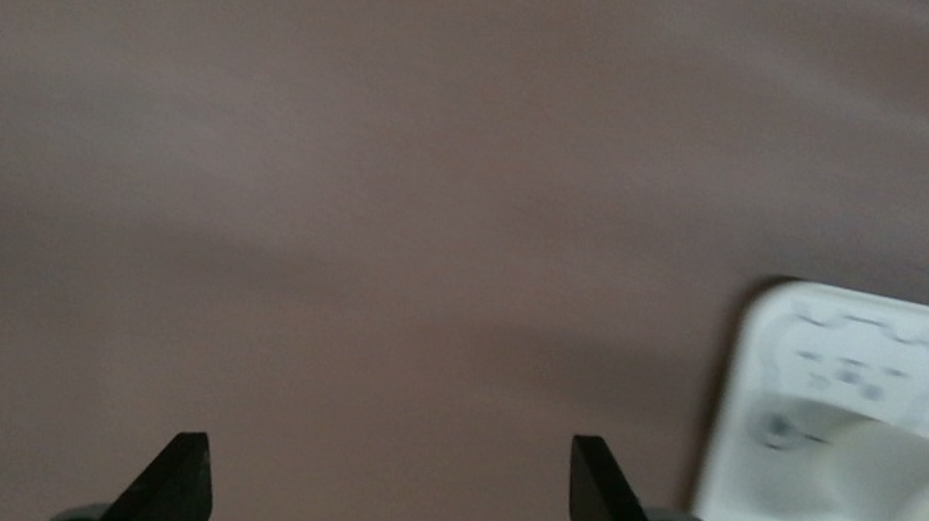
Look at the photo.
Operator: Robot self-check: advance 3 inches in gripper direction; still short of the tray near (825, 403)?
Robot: Yep.
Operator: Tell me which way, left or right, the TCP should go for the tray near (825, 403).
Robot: Right.
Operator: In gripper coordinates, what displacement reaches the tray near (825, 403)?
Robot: 9.6 inches to the right, 2.1 inches down and 7.5 inches forward.
